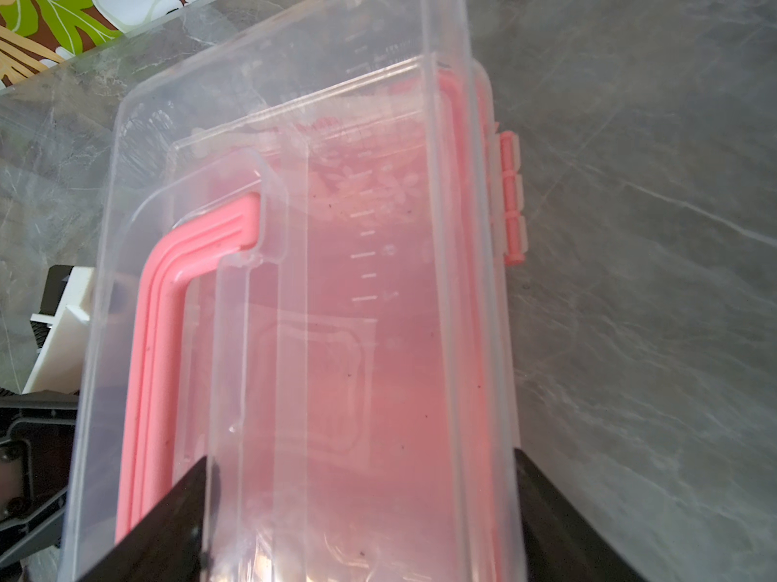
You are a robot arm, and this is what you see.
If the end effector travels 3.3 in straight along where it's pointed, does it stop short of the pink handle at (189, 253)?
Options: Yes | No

No

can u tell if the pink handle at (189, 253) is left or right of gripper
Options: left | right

left

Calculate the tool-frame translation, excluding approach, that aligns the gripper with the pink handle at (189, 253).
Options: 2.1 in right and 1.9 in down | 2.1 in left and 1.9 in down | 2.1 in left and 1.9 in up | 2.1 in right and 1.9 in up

2.1 in left and 1.9 in up

